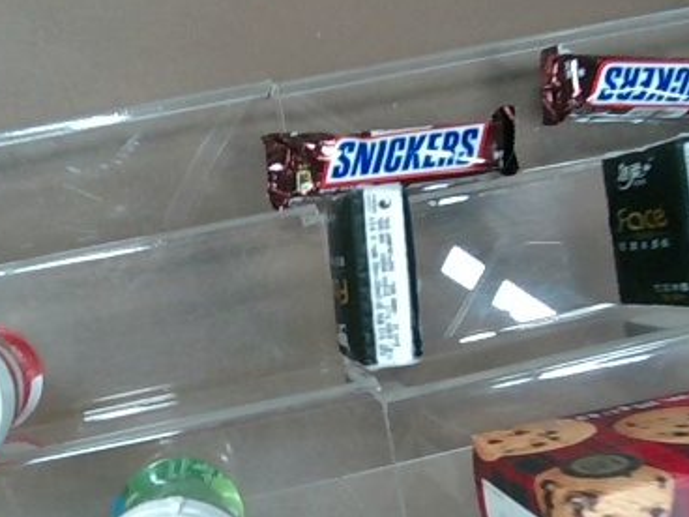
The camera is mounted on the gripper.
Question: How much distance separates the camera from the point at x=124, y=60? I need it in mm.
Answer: 423

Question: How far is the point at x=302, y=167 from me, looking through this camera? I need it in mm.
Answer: 404

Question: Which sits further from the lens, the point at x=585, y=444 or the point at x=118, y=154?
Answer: point at x=118, y=154

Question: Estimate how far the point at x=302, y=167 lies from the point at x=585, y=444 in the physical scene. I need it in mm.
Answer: 213

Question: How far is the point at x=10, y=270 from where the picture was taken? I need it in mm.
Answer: 402

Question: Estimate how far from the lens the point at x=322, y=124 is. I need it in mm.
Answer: 445

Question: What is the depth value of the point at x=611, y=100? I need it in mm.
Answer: 430

